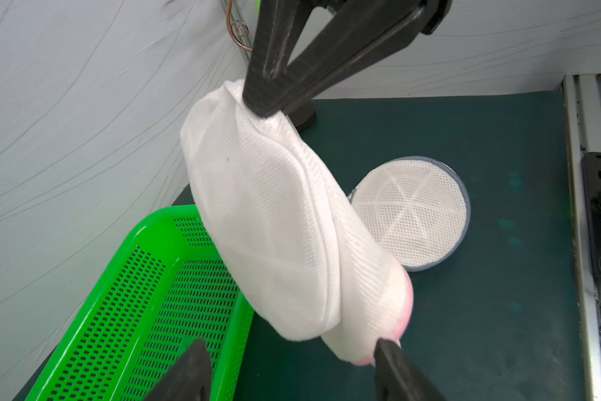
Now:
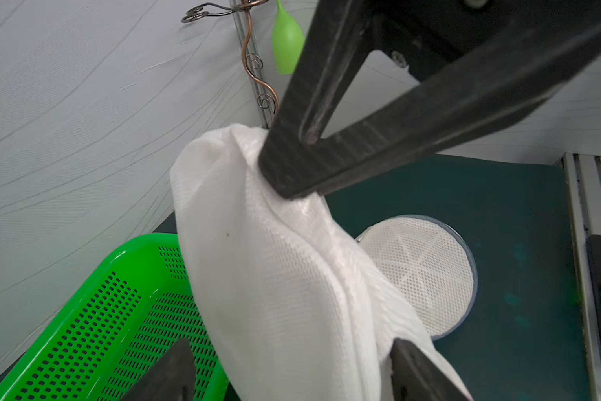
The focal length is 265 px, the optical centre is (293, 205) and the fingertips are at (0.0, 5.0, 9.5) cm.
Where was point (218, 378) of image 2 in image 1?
[239, 308]
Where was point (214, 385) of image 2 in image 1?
[235, 321]
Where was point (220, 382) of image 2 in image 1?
[242, 313]
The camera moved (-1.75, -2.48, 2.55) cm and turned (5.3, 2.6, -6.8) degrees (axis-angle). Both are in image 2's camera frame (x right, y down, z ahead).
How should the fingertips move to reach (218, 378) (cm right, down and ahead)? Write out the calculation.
Match in image 1: (239, 308)
Lens distortion: small, but non-square pixels can throw off triangulation
Depth by eye ≈ 27.2 cm
Right of the camera ≈ -7.7 cm
Down from the camera ≈ 16.6 cm
From the fingertips = (right, down, depth) − fingertips = (-7.7, 16.6, 27.2) − (0.0, 5.0, 9.5) = (-7.7, 11.6, 17.7) cm
Between the fingers? no
